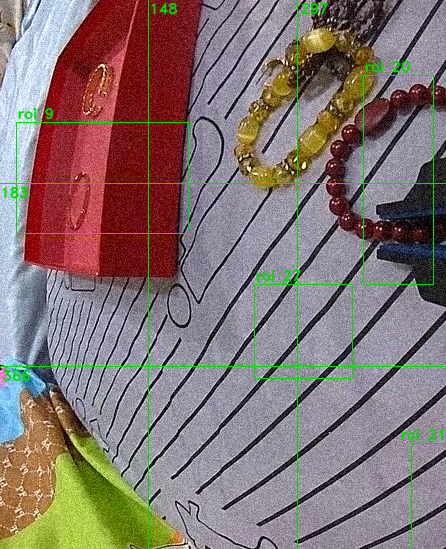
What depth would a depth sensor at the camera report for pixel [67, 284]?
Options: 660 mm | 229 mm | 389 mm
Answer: 389 mm
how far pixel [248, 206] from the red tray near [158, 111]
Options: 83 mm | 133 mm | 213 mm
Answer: 83 mm
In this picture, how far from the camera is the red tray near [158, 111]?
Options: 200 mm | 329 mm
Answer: 200 mm
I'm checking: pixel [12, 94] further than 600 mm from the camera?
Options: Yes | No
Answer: Yes
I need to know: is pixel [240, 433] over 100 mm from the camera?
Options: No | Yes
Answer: Yes
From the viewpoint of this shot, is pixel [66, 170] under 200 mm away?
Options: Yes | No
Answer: No
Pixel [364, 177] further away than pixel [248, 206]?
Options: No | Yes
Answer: No
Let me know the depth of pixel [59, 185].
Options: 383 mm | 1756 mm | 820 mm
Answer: 383 mm
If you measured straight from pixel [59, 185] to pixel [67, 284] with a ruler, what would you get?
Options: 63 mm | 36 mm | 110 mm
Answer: 110 mm
